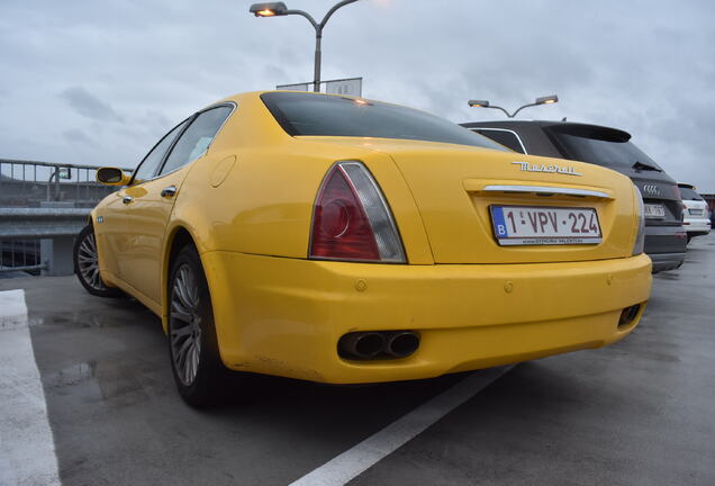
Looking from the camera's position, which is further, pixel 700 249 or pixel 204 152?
pixel 700 249

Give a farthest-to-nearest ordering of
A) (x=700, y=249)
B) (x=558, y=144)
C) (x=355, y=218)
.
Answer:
(x=700, y=249)
(x=558, y=144)
(x=355, y=218)

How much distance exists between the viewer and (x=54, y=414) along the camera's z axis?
2.47 m

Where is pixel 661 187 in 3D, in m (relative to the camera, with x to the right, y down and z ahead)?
(2.68, -0.49, 5.24)

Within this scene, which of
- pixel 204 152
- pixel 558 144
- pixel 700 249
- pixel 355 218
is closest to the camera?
pixel 355 218

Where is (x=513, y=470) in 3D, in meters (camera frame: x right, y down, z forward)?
(0.54, 0.78, 2.04)

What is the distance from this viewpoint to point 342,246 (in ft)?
6.28

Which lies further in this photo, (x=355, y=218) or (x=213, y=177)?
(x=213, y=177)

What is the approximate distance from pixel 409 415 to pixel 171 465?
3.22ft

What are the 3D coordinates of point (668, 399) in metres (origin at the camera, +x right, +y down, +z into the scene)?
(1.50, 0.76, 2.87)

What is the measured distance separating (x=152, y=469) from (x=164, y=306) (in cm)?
102

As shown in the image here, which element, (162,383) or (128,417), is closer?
(128,417)

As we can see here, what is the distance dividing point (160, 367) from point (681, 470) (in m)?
2.44

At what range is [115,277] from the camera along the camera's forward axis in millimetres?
4281

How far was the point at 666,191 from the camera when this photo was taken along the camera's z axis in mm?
5281

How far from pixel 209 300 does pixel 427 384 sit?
1.21 meters

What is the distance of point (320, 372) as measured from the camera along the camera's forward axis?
1.92 metres

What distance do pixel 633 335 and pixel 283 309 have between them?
3258 millimetres

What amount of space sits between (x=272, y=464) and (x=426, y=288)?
2.69 feet

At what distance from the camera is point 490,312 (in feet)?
6.57

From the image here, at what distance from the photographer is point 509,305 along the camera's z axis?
204cm

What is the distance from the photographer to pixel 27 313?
14.7 feet

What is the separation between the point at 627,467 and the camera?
6.91 ft
